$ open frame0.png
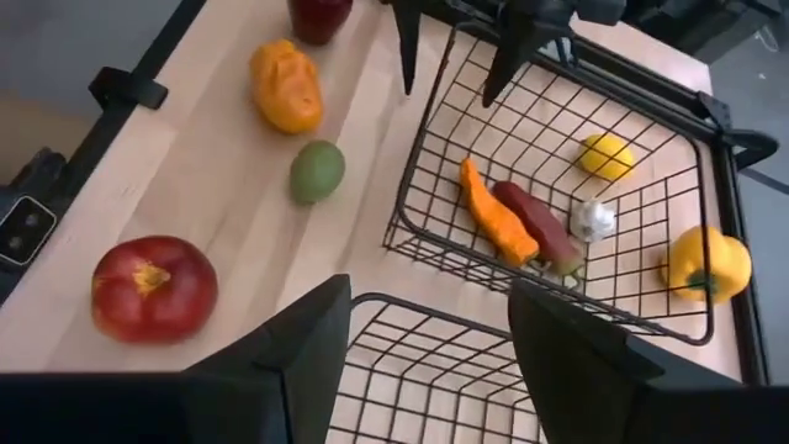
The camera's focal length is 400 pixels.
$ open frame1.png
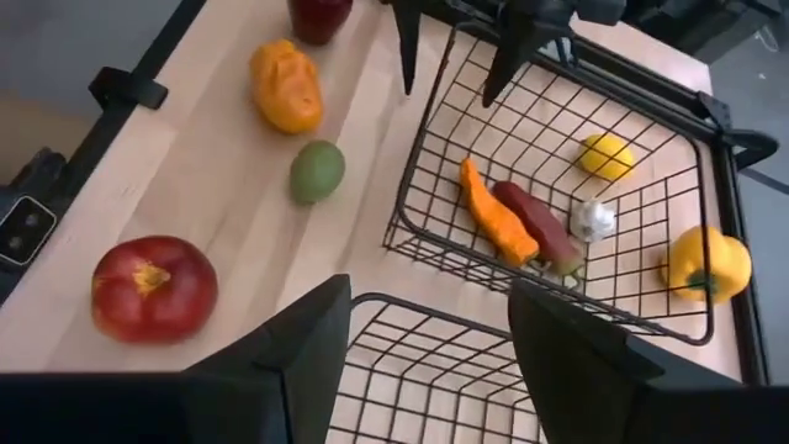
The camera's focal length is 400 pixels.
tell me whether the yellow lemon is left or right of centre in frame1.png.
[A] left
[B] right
B
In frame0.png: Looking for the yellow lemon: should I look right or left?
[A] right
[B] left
A
